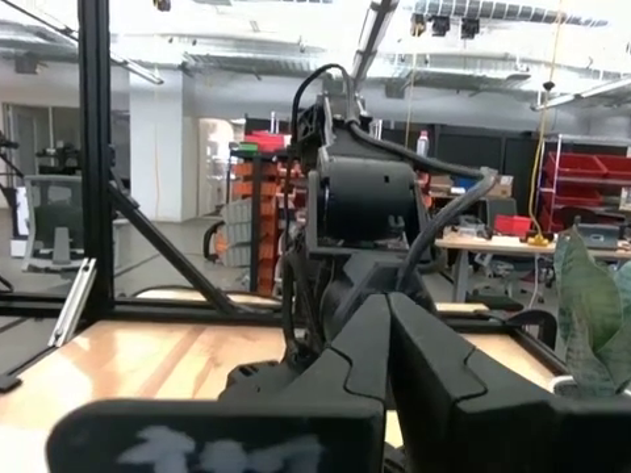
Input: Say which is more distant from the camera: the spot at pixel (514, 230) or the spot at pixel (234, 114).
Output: the spot at pixel (234, 114)
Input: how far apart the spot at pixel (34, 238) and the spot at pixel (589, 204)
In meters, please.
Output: 4.20 meters
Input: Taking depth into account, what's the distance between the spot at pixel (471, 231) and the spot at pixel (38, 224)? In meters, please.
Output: 2.91 meters
